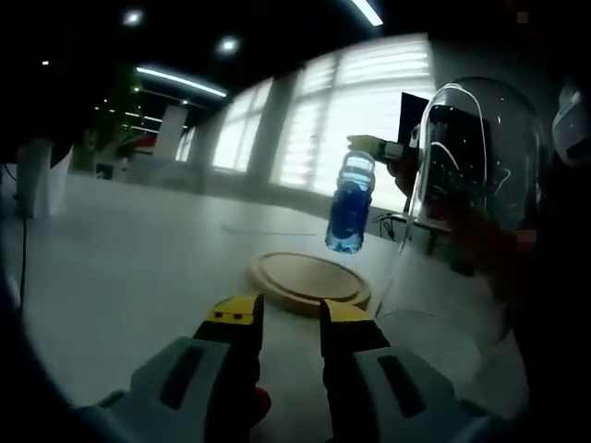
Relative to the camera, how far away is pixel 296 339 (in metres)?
0.143

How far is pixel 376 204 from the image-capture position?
145.2 centimetres

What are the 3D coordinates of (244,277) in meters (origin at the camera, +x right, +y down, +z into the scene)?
(-0.073, 0.081, 0.236)

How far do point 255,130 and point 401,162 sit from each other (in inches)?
120.18

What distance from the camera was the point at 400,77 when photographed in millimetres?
1260

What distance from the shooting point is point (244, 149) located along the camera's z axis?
306.9 centimetres

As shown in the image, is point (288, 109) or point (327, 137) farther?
point (288, 109)

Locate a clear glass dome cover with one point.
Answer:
(475,162)

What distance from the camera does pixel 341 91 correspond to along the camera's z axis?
1.755 m

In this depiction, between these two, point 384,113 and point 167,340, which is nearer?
point 167,340

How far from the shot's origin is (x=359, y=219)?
0.328m

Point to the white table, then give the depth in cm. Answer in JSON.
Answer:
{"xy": [138, 268], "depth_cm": 16.3}

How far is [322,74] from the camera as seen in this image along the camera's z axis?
197.5cm

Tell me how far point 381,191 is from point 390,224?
0.461m

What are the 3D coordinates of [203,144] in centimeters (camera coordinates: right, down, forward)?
(-279.2, -202.4, 484.1)

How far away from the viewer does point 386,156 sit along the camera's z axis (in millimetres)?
302

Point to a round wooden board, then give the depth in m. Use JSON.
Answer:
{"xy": [309, 281], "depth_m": 0.239}

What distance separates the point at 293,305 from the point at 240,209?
69.0 cm

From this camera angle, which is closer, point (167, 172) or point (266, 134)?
point (167, 172)

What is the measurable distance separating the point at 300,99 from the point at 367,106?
1.050m
